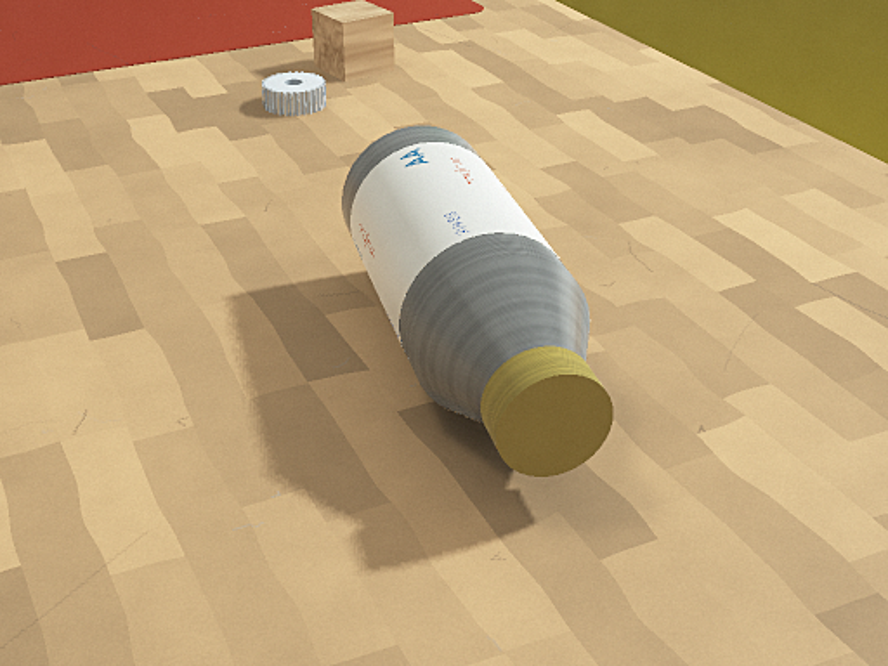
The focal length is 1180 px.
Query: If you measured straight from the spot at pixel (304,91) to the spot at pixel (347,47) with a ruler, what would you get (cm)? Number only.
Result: 5
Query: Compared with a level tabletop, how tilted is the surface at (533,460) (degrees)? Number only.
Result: 90
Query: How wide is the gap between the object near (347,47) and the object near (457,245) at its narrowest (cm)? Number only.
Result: 19
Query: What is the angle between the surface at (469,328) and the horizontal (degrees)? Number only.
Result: 50
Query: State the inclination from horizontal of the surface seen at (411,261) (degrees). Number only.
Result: 51
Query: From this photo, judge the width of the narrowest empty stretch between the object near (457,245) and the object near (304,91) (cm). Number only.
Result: 15
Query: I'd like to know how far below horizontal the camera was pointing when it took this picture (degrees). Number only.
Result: 31
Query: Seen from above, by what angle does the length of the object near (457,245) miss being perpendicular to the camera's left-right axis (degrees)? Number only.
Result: 16
